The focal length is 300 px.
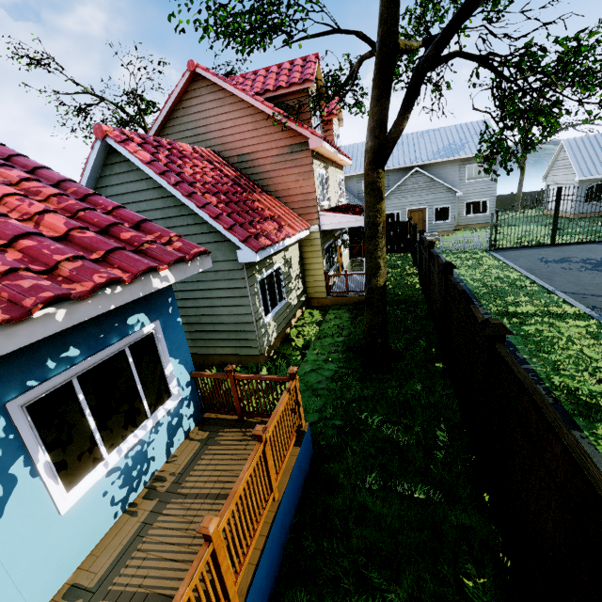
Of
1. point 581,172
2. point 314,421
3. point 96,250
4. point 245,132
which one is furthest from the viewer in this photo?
point 581,172

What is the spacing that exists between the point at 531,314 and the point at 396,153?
946 inches

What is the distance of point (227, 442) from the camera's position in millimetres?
4859

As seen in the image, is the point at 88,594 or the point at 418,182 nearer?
the point at 88,594

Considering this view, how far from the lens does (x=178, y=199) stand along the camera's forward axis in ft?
25.1

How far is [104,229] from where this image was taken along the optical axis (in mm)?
4035

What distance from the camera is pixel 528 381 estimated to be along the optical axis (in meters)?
2.89

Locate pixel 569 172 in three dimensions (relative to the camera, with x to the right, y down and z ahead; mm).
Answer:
(23476, -11224, 26312)

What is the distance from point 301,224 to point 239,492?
9.53 meters

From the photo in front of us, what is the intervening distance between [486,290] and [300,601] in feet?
40.8

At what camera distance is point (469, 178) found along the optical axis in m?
26.8

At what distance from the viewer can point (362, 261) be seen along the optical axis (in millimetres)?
18562

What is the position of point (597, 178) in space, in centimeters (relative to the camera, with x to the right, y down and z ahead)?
(2428, -1004, 2462)

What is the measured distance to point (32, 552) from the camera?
293 centimetres

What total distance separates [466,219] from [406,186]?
702cm

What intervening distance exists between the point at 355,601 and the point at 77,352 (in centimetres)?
414

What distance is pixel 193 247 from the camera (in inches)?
177

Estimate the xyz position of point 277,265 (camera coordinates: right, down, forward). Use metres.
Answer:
(-0.78, -1.15, 9.81)

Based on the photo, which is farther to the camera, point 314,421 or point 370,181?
point 370,181

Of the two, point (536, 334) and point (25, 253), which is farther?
point (536, 334)

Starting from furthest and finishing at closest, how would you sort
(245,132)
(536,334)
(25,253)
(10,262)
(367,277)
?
(245,132) → (536,334) → (367,277) → (25,253) → (10,262)

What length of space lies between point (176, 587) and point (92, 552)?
48.2 inches

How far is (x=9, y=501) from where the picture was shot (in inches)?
109
